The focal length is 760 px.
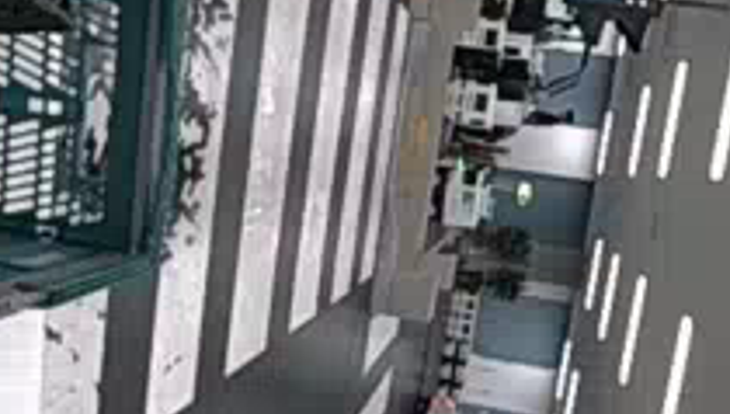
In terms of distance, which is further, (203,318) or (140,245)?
(203,318)

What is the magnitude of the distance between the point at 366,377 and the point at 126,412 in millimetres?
4933

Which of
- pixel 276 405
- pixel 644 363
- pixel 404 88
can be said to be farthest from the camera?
pixel 644 363

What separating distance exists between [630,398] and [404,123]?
383.6cm

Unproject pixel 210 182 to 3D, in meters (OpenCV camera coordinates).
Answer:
(-0.589, -0.089, 2.874)

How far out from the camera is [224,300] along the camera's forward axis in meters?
3.19

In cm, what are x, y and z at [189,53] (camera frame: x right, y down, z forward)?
(-58.5, -50.6, 253.5)

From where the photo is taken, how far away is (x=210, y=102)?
277.0 centimetres

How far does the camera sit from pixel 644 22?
6137 millimetres

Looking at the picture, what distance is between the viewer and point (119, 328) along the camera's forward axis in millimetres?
2331

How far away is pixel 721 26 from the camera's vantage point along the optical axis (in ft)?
22.98

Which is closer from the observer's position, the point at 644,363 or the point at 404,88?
the point at 404,88

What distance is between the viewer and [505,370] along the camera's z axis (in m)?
15.57

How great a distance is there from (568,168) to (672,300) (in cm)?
858.7

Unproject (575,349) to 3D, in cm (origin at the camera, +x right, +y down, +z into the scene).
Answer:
(380.1, 259.5, 1355.7)

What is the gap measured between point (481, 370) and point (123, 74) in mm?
15792

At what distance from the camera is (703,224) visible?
6334 mm

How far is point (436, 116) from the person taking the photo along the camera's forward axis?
7720 millimetres

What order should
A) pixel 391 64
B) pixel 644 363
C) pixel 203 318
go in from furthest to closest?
pixel 644 363 > pixel 391 64 > pixel 203 318

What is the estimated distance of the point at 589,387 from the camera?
10818mm

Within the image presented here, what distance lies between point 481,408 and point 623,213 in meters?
6.49

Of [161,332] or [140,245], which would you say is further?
[161,332]

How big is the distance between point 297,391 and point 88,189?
4269 mm
